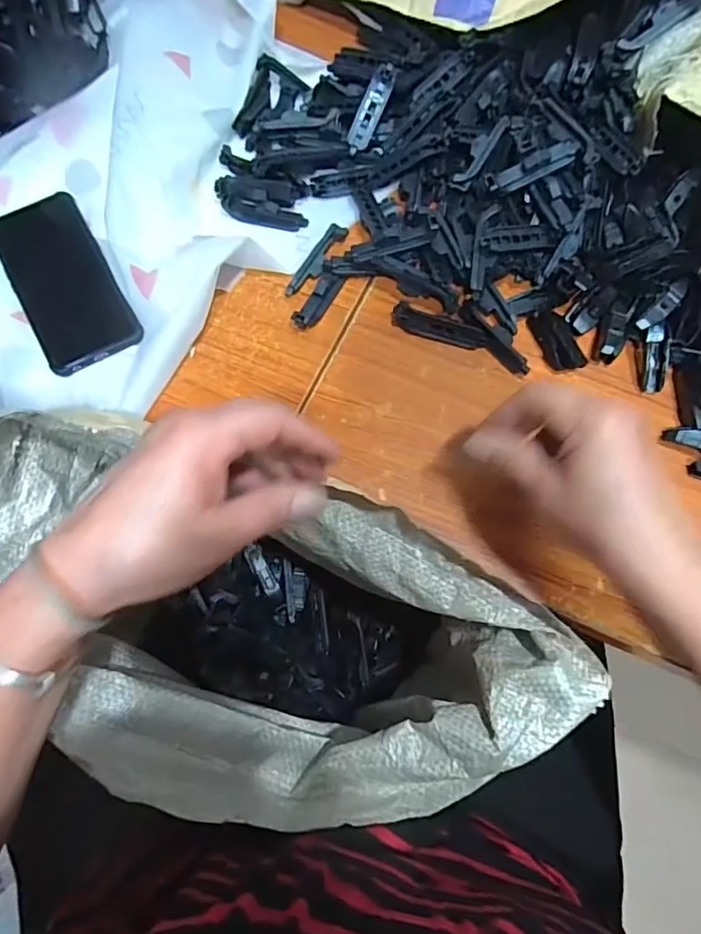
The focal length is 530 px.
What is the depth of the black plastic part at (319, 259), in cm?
44.0
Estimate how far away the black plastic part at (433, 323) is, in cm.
41.8
